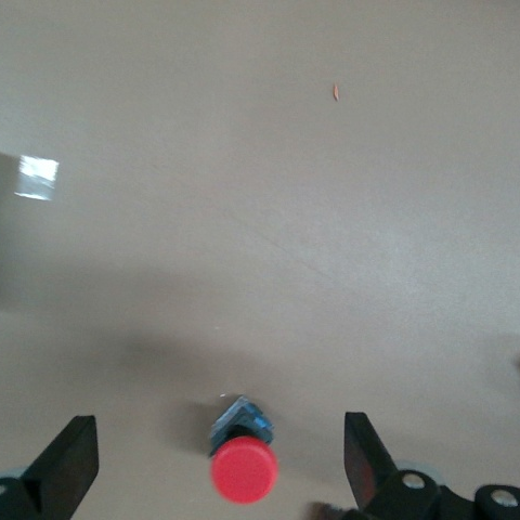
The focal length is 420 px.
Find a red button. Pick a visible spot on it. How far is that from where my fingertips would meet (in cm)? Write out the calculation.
Where the fingertips would meet: at (222, 423), depth ≈ 16.4 cm
Red button: at (244, 463), depth ≈ 23.9 cm
Forward = object depth - fingertip depth = 23.9 - 16.4 = 7.5 cm
Right of the fingertips ≈ 0.7 cm
Down from the fingertips ≈ 5.1 cm
Straight-line distance = sqrt(forward^2 + right^2 + down^2) = sqrt(7.5^2 + 0.7^2 + 5.1^2) = 9.1 cm
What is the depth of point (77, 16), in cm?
30.4
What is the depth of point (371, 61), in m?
0.317
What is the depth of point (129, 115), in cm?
30.8
